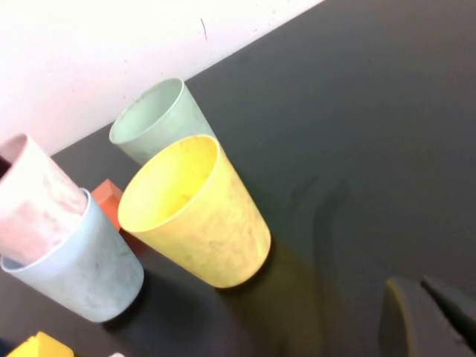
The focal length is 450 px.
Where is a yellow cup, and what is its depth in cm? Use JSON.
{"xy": [194, 215], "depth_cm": 25.1}
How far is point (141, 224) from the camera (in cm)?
29.1
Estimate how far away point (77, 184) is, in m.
0.560
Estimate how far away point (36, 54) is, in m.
0.585
